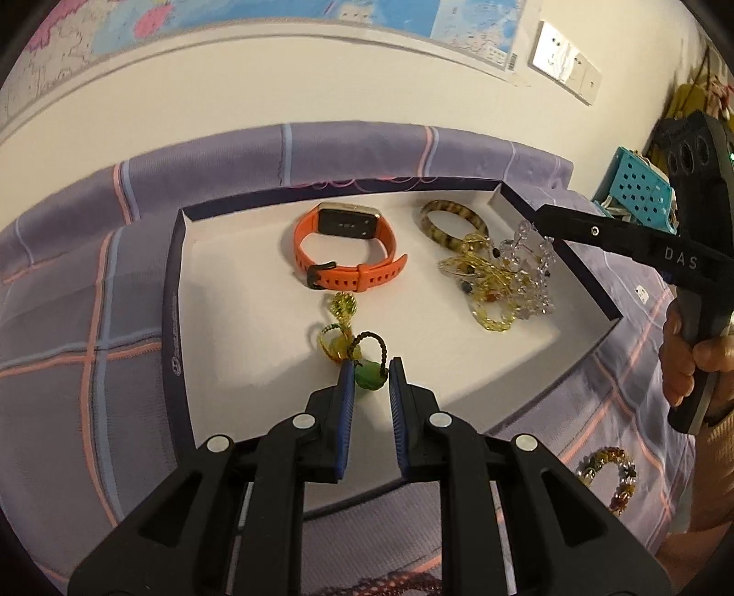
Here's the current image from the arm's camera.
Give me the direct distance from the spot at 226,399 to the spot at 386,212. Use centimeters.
About 17.6 cm apart.
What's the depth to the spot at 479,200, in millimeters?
That's 264 mm.
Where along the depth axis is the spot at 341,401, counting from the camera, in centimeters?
Depth: 8.9 cm.
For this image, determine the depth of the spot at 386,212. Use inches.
That's 8.6 in.
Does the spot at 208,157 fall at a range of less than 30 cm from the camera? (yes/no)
Yes
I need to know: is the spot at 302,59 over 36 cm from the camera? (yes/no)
No
